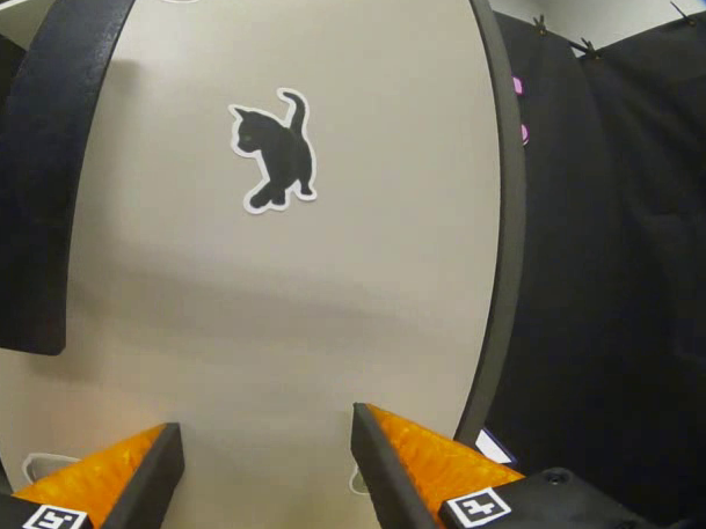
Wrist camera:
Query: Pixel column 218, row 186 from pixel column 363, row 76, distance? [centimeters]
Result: 10.0 centimeters.
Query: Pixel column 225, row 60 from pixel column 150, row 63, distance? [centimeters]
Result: 3.4 centimeters.
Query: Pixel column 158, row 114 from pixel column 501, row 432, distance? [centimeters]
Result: 94.1 centimeters.
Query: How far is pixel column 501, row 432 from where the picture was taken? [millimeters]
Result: 763 millimeters.
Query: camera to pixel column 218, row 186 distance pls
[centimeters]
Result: 14.0 centimeters.
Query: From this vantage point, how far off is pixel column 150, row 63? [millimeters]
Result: 122 millimeters.
